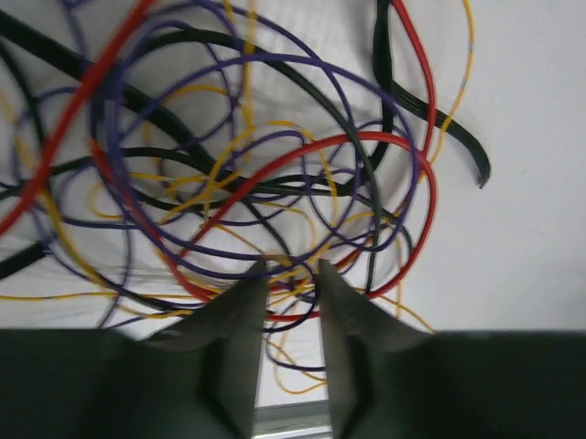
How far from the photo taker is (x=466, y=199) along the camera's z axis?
0.627 ft

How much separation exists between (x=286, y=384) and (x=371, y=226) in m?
0.14

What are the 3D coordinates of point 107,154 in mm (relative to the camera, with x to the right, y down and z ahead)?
(-62, -27, 127)

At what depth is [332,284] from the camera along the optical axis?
0.363 ft

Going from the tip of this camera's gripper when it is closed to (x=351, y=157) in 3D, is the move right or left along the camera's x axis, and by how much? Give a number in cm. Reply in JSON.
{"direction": "right", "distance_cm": 3.2}

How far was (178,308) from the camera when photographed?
0.18 meters

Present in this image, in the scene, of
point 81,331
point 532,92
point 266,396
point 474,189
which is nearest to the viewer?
point 81,331

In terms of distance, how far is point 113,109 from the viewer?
11.9 cm

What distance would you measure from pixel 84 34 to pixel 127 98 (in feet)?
0.07

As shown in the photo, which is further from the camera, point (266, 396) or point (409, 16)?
point (266, 396)

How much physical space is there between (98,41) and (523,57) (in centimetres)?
16.9

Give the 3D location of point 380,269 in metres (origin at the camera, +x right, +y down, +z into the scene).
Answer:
(0.058, 0.023, 0.206)

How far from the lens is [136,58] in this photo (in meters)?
0.11

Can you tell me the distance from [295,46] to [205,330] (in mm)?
102

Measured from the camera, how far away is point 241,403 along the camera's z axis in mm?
97

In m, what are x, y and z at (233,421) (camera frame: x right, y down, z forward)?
(-0.012, 0.046, 0.085)

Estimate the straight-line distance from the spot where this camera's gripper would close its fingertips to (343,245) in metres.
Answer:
0.05

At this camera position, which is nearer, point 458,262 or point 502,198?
point 502,198

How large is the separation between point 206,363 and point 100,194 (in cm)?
10.3

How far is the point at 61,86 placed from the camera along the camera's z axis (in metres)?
0.11

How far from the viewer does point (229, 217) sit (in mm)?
159

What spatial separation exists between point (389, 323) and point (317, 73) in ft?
0.32

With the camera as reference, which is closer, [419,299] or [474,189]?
[474,189]

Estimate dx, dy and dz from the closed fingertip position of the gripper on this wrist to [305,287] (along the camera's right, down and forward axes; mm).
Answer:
(14, 13, 38)

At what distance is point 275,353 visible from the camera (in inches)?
8.95

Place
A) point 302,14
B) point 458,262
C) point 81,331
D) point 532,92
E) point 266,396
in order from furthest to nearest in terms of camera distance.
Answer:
point 266,396 → point 458,262 → point 532,92 → point 302,14 → point 81,331

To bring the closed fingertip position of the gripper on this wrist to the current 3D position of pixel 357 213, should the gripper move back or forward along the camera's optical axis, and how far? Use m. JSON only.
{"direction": "forward", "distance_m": 0.027}
